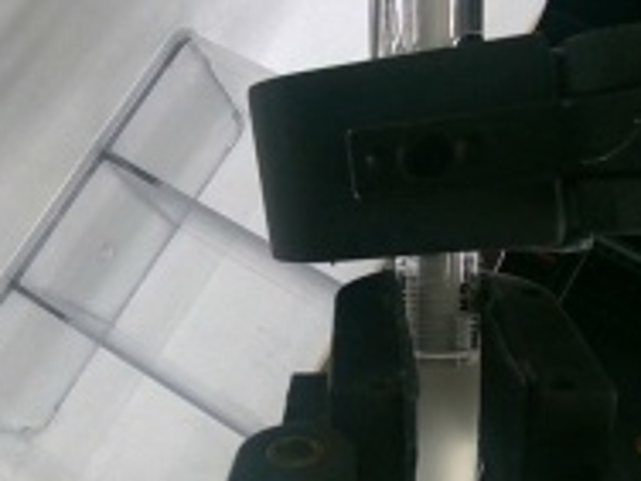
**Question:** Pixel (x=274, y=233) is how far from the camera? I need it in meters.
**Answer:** 0.097 meters

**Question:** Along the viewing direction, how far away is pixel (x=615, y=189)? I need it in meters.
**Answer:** 0.071 meters

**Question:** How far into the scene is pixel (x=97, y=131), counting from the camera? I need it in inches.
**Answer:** 7.9 inches

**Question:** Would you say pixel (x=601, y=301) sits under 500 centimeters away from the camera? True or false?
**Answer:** true

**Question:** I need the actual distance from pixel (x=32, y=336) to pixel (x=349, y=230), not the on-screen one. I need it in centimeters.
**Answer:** 15.1 centimeters

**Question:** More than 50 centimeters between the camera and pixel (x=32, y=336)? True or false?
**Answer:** false

